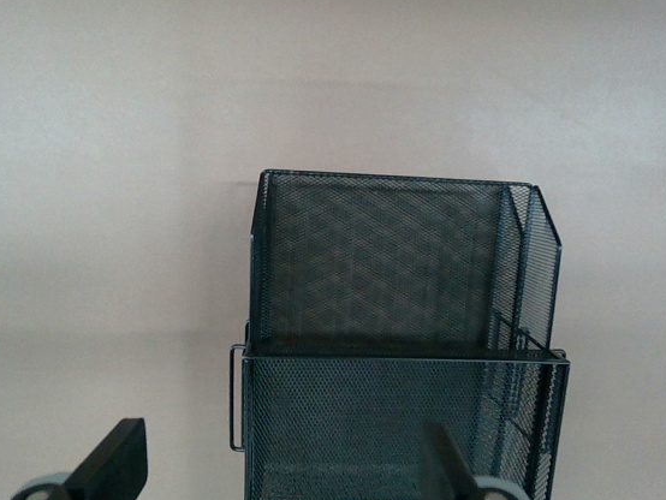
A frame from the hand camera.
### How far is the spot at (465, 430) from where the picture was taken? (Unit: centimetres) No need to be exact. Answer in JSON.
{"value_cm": 52}

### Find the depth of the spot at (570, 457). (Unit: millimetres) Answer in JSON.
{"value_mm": 537}

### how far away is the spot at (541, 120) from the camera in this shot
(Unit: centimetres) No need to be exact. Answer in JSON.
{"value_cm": 48}

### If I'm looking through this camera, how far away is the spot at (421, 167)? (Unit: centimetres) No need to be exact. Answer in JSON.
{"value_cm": 48}

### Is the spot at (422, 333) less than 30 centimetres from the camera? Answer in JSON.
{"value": false}

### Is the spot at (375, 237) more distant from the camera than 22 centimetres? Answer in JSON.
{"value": true}

